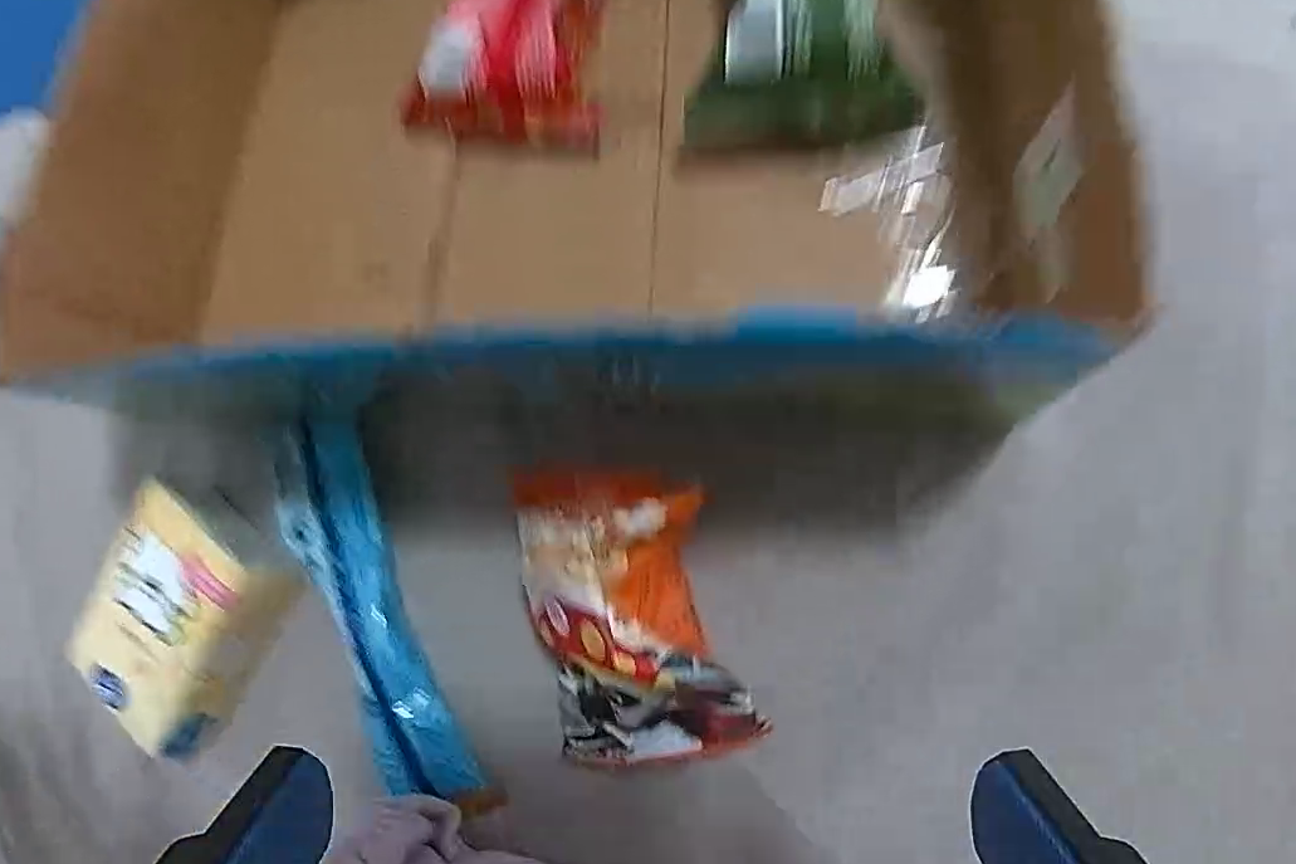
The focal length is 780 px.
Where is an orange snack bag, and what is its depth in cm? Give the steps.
Location: (625, 618)
Opposite edges: (596, 469), (672, 762)
Size in the image = sqrt((672 - 596)**2 + (762 - 469)**2) = 303 px
Actual size ~ 8.7 cm
Distance from the camera = focal length * actual size / size in the image = 780 * 8.7 / 303 = 22.4 cm
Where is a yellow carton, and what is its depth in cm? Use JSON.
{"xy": [185, 618], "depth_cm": 22.7}
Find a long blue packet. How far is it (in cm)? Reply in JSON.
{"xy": [380, 599], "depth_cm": 23.0}
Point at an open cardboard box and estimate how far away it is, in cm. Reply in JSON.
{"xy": [153, 221], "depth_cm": 23.7}
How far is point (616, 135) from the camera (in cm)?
22.9
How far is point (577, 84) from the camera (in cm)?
22.8
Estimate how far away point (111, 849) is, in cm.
24.6
